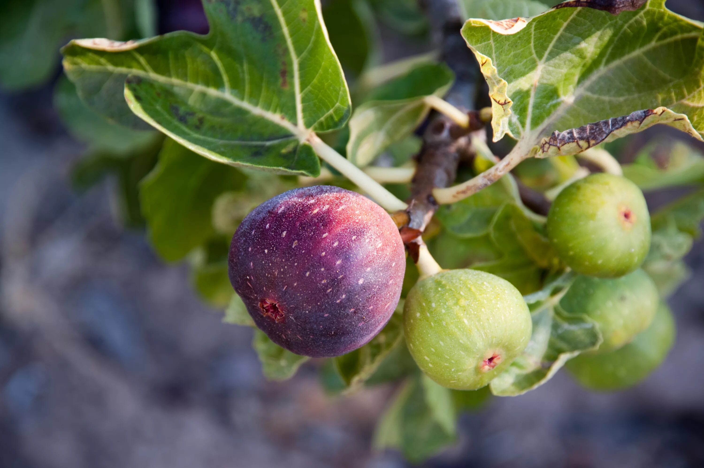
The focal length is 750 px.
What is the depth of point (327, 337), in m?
0.20
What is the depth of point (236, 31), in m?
0.23
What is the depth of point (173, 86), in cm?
23.0
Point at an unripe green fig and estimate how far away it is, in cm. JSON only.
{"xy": [465, 327], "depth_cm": 20.1}
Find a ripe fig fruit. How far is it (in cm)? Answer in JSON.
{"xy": [317, 269], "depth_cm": 19.1}
